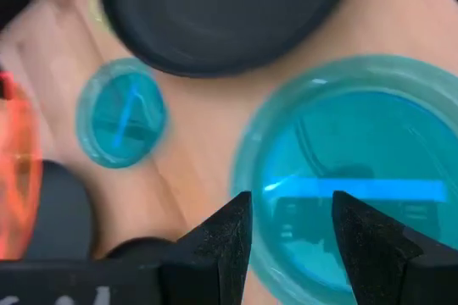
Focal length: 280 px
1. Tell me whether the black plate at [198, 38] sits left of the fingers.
yep
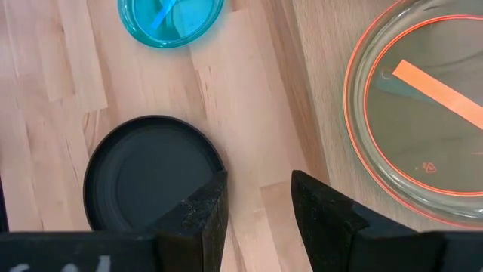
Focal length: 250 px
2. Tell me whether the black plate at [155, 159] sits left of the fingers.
yep
